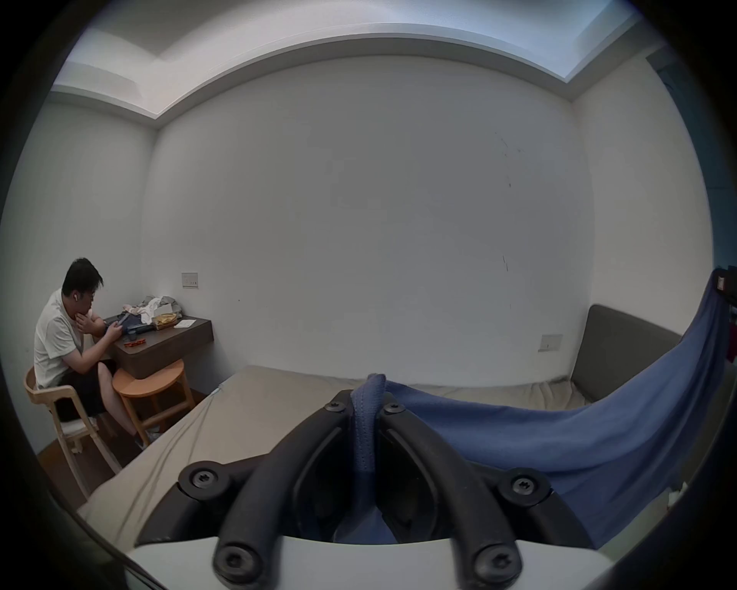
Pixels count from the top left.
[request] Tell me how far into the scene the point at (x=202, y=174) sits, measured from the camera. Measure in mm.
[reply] Approximately 949 mm.
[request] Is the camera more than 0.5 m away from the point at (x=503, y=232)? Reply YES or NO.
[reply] YES
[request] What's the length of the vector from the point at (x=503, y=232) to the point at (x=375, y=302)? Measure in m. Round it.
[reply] About 0.70 m apart.
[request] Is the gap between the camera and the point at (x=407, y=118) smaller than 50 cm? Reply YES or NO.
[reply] NO
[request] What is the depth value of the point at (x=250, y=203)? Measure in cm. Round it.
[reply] It's about 96 cm away.
